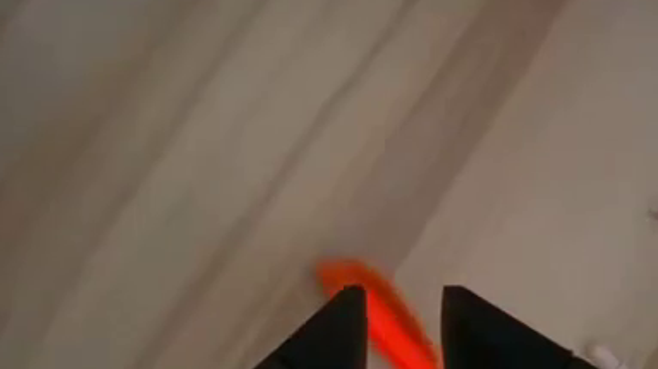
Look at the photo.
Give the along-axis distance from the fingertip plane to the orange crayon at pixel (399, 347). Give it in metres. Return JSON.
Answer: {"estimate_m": 0.063}
